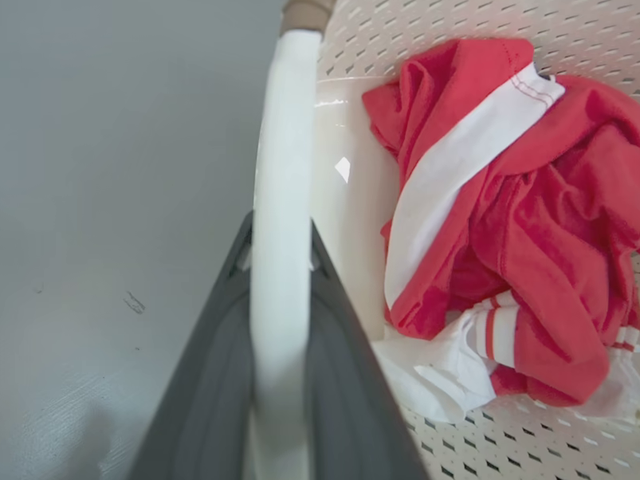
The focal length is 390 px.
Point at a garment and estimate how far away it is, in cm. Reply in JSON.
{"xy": [547, 181], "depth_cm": 17.2}
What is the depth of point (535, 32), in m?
0.177
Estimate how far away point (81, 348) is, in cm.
21.9
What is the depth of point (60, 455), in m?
0.217
